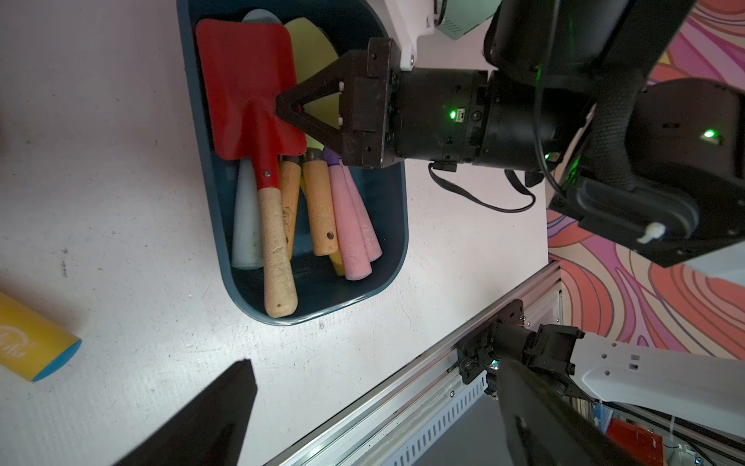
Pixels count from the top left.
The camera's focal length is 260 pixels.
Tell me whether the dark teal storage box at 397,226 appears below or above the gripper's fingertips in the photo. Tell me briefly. The dark teal storage box at 397,226 appears above the gripper's fingertips in the photo.
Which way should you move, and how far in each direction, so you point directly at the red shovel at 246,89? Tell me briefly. 9.6 cm left and 8.8 cm up, then it's aligned.
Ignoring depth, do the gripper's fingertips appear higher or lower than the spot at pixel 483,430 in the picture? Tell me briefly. In the picture, the gripper's fingertips appear higher than the spot at pixel 483,430.
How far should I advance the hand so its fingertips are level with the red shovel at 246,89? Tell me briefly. 15.8 cm in the pointing direction.
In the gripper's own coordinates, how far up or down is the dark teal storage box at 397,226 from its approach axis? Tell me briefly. Move 2.9 cm down.
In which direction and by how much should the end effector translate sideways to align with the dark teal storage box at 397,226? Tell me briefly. Maybe 2.5 cm right.
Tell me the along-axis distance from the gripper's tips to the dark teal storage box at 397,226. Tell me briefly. Close to 17.5 cm.
